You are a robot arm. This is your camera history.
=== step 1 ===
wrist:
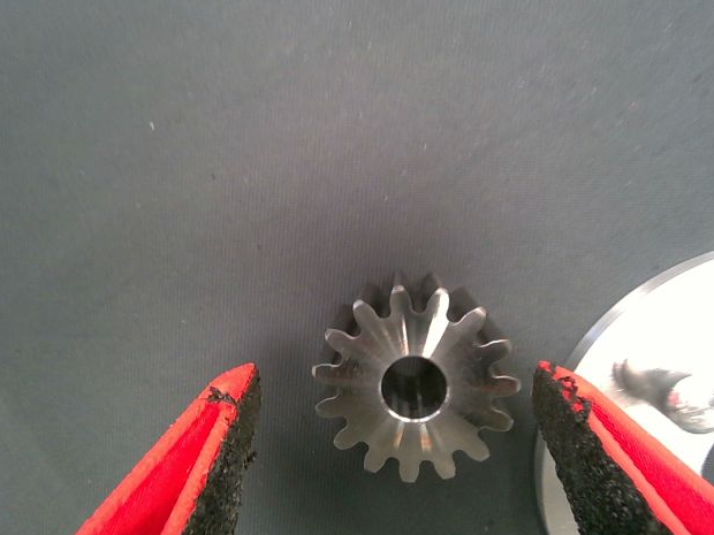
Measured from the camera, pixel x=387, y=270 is 133 mm away.
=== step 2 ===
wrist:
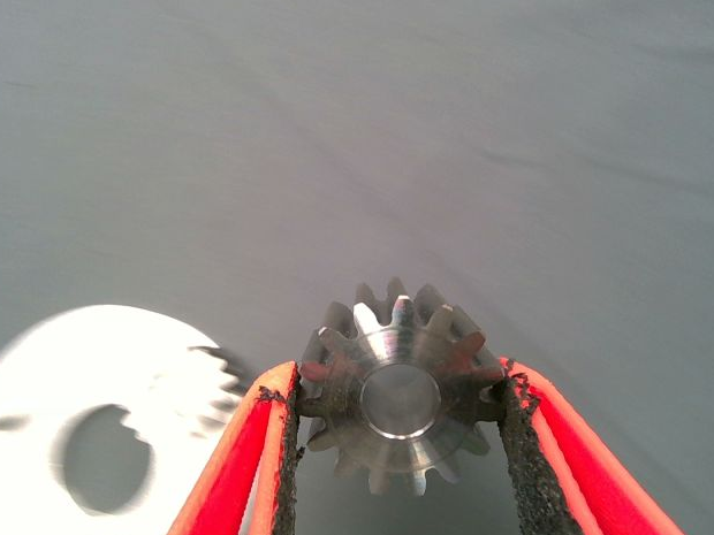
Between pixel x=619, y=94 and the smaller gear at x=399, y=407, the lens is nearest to the smaller gear at x=399, y=407.
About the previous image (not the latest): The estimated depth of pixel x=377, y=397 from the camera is 108 mm.
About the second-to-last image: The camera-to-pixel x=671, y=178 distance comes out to 122 mm.
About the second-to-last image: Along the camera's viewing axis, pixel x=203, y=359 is 144 mm out.
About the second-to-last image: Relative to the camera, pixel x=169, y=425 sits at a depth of 149 mm.
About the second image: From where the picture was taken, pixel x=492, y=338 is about 215 mm away.
